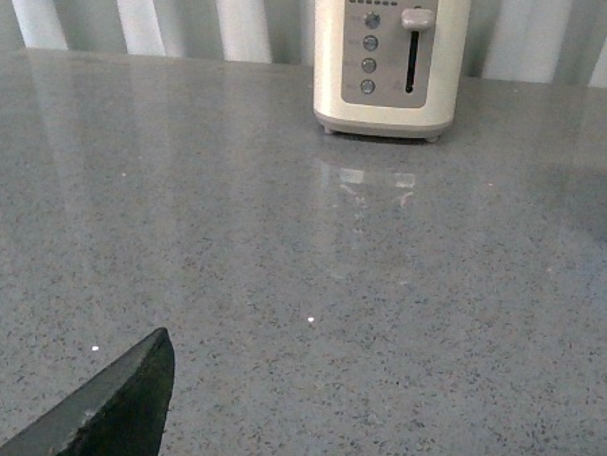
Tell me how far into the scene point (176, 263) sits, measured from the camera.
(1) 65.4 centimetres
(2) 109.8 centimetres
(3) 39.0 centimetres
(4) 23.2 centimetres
(3)
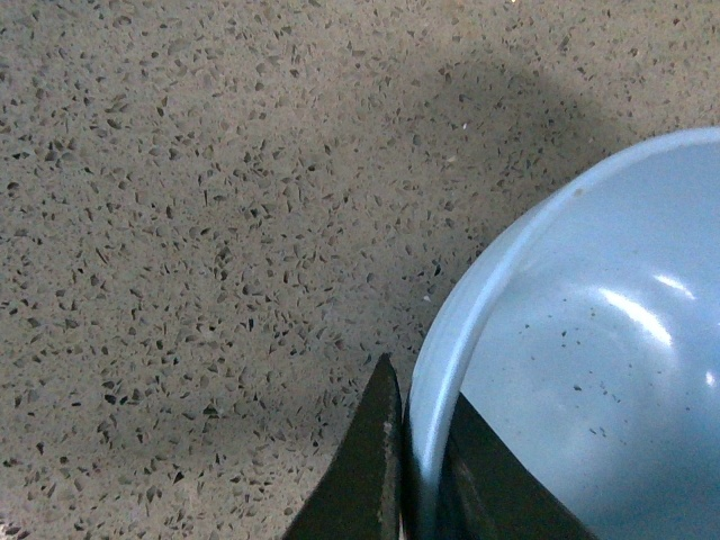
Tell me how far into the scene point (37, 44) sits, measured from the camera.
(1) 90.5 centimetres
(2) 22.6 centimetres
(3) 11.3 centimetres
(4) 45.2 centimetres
(3)
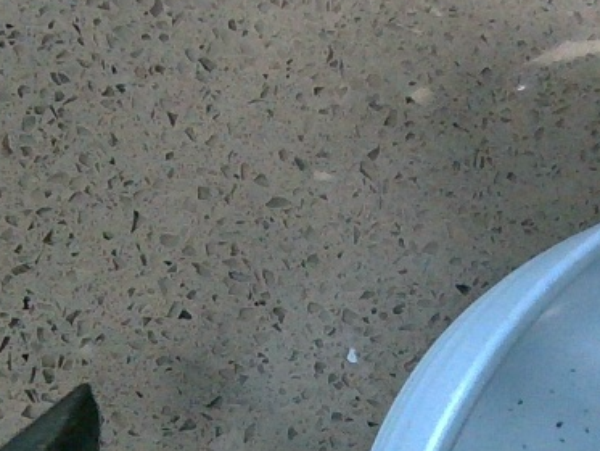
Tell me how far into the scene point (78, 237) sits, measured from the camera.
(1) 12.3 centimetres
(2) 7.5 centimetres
(1)
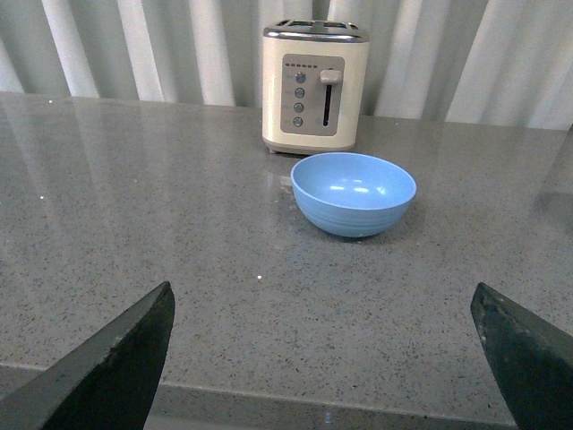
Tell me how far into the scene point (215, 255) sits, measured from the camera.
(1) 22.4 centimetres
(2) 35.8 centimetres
(2)
